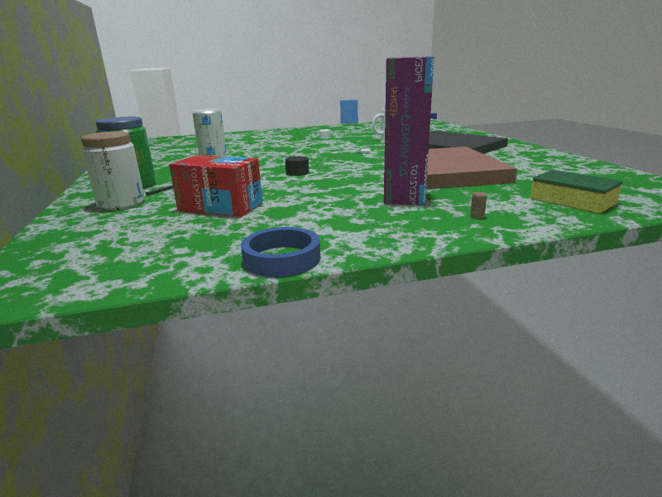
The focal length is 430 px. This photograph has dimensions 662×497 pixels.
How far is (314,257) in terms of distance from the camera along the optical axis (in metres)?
0.506

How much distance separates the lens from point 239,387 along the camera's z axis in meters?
1.313

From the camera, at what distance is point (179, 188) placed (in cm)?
69.7

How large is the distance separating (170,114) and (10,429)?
143.8cm

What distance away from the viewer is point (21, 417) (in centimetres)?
58.4

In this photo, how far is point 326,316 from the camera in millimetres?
1654

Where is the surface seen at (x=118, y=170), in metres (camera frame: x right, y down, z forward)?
(-0.348, -0.128, 0.706)

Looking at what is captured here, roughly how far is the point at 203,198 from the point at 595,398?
3.961 ft

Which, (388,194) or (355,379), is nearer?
(388,194)

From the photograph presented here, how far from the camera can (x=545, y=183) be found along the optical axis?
689 mm

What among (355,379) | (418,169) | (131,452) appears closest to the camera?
(418,169)

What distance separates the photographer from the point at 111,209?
0.727 metres

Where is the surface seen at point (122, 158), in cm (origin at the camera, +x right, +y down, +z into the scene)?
(-34.2, -14.7, 70.5)

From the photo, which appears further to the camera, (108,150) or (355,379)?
(355,379)

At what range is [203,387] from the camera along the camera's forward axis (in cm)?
131.8

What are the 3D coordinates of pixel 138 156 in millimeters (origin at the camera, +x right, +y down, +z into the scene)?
(-367, -176, 821)

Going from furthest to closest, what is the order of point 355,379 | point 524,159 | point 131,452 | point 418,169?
point 355,379
point 131,452
point 524,159
point 418,169

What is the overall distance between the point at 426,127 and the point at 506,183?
24.2 cm

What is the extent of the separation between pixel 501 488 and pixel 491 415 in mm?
223

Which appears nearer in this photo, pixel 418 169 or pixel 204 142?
pixel 418 169

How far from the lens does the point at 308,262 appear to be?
498mm

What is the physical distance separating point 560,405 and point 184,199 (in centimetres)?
113.9

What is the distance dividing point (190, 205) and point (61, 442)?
434mm
